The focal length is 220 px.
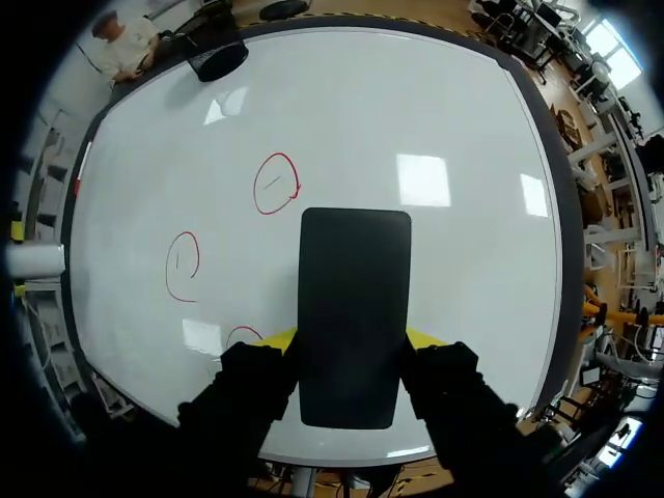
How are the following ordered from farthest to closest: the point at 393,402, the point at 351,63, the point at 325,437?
the point at 351,63 → the point at 325,437 → the point at 393,402

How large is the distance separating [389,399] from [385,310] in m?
0.048

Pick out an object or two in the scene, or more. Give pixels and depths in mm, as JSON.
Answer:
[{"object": "eraser", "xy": [353, 312], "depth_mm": 93}]

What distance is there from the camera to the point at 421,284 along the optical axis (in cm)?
17.6

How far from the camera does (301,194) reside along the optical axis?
18.0cm

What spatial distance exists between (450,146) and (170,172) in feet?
1.009

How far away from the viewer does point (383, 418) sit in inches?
3.44

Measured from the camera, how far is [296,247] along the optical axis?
17.7 centimetres

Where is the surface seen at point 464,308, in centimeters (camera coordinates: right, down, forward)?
(11.0, 5.4, 17.5)

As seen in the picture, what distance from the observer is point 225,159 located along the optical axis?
18.2cm

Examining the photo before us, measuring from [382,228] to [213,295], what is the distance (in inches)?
6.61

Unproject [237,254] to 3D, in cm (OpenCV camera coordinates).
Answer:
(-9.5, 0.4, 17.6)

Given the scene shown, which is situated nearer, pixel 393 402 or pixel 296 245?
pixel 393 402

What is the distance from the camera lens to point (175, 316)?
0.171m

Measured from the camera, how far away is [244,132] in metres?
0.184

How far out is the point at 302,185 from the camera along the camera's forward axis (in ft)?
0.592

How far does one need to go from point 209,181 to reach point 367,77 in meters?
0.205

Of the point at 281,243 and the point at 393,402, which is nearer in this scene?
the point at 393,402
